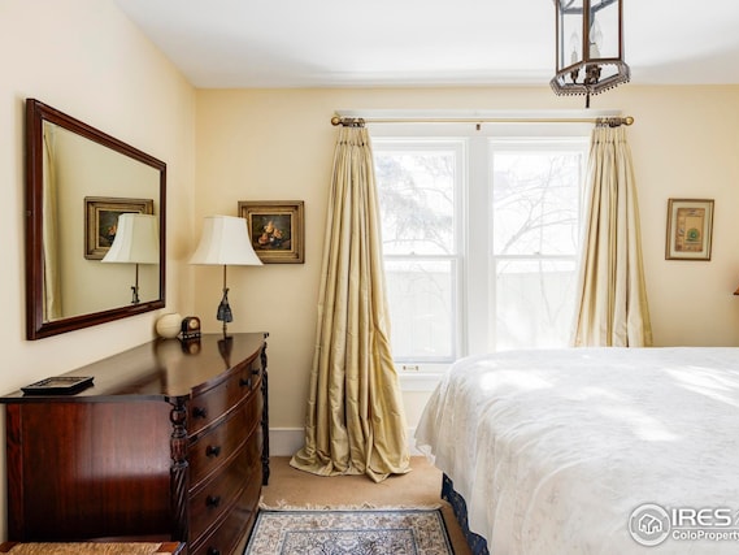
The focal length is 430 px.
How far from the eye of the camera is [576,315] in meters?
2.99

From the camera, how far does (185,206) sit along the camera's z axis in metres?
2.97

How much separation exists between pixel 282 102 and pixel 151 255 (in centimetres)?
145

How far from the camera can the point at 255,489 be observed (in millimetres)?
2268

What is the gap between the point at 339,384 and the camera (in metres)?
2.88

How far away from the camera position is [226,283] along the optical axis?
309 cm

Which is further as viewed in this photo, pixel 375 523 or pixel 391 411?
pixel 391 411

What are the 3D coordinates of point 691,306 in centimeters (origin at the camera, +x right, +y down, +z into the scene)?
(231, 20, 309)

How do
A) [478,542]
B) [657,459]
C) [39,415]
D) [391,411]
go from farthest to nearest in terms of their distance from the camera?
[391,411] > [478,542] > [39,415] > [657,459]

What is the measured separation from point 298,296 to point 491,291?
142cm

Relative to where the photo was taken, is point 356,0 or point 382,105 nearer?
point 356,0

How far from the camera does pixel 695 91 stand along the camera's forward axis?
121 inches

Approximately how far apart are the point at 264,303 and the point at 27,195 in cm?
172

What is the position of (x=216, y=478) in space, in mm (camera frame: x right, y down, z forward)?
(-611, 803, 1737)

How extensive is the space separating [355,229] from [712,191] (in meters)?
2.56

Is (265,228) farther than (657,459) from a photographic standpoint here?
Yes

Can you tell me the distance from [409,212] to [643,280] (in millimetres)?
1681

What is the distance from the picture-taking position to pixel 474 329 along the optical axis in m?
3.15

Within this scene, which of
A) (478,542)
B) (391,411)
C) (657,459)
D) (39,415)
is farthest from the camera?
(391,411)

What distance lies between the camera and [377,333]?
2.96 m

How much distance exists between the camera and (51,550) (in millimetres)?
1316

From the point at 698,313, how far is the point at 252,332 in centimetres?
319

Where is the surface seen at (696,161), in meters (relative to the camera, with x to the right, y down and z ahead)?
(2.33, -0.82, 3.08)
